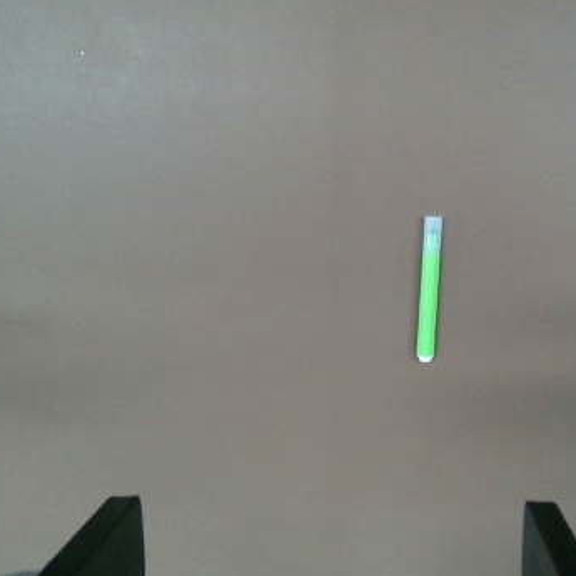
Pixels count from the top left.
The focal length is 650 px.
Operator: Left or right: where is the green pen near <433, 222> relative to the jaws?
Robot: Right
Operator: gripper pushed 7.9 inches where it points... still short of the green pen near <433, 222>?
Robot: Yep
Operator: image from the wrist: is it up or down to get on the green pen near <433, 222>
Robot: Up
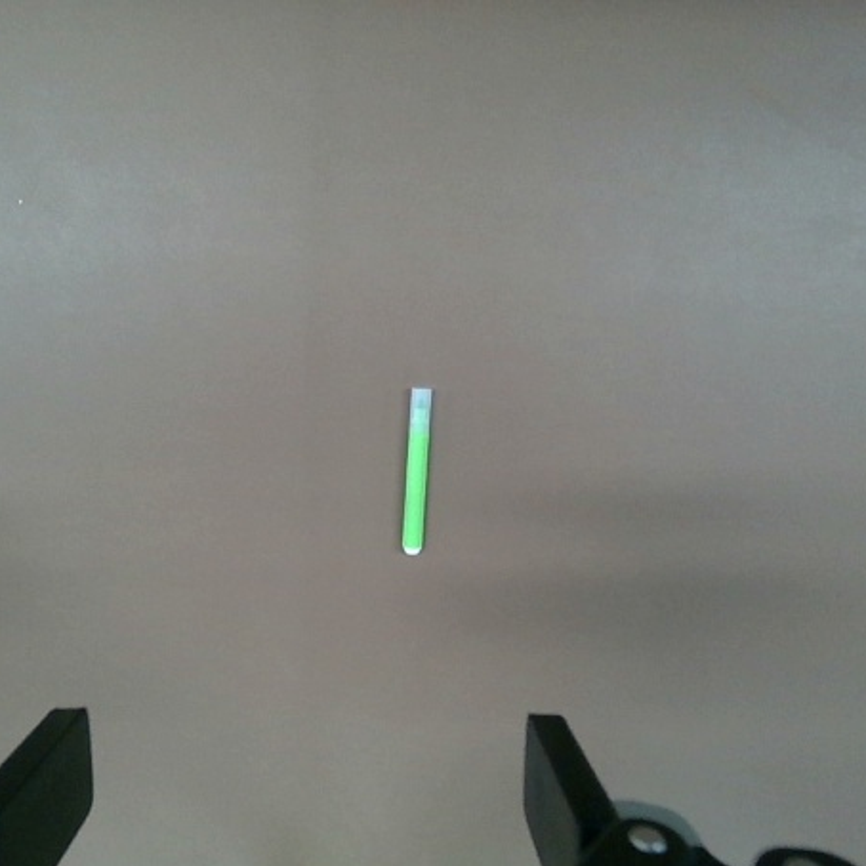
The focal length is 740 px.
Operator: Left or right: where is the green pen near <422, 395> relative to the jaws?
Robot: Right
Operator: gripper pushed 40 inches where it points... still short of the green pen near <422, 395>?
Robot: Nope
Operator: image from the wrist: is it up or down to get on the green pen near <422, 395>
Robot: Up
